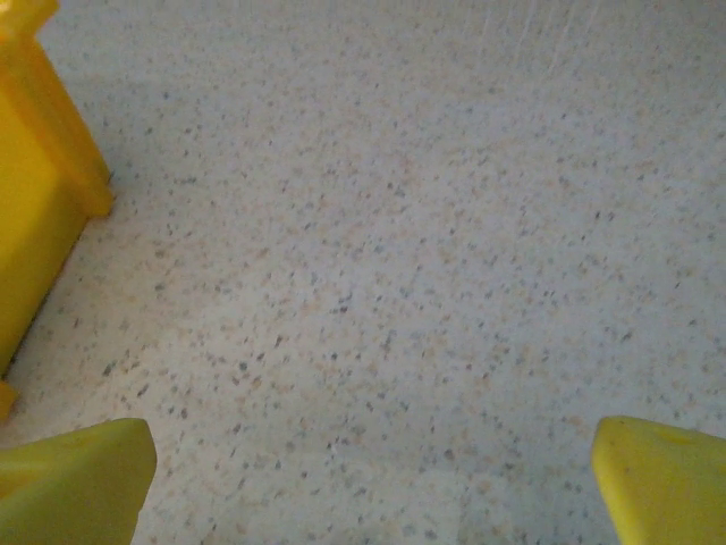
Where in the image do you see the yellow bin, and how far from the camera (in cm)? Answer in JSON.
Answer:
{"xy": [34, 183], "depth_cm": 15.7}

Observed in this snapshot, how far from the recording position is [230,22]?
11.86 inches

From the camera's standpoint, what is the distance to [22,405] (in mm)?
149

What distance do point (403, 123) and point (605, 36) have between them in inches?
7.23

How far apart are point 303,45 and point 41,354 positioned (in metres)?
0.232

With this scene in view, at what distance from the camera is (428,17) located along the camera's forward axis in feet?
1.035

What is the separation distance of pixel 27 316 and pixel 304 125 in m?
0.154

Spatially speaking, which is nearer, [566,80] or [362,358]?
[362,358]

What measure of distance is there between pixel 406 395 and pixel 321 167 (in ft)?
0.400

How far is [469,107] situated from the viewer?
255mm

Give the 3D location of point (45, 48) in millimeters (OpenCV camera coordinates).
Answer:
(-199, -142, 274)

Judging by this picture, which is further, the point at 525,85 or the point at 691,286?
the point at 525,85

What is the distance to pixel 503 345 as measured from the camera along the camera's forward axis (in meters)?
0.169

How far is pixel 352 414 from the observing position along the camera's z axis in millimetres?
152

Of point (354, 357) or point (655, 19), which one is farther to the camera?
point (655, 19)

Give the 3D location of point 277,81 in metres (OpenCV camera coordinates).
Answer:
(-0.052, -0.116, 0.263)

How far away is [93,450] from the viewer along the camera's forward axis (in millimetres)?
76

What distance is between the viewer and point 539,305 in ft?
0.589
